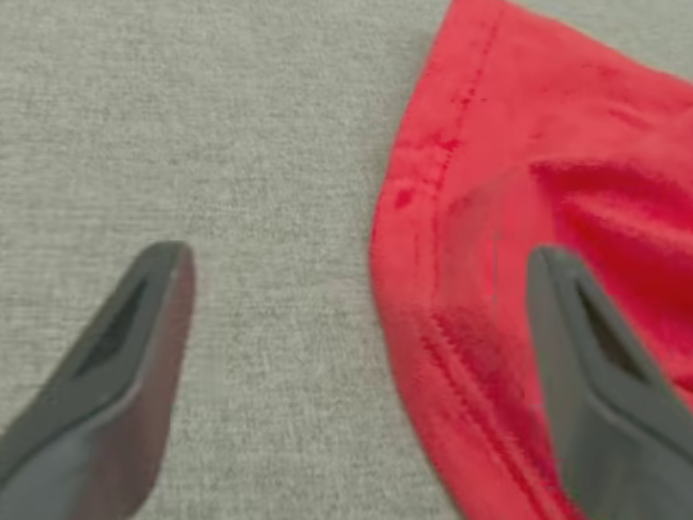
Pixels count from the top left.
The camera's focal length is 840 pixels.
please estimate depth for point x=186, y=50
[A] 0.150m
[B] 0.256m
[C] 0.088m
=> B
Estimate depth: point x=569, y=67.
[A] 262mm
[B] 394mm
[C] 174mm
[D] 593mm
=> A
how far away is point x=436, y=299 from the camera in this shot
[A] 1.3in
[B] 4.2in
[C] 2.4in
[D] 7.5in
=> D
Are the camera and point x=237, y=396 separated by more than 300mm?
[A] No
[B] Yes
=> A
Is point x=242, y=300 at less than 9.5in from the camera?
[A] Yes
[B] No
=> A
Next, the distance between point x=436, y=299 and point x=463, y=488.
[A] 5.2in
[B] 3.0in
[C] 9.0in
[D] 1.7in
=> D
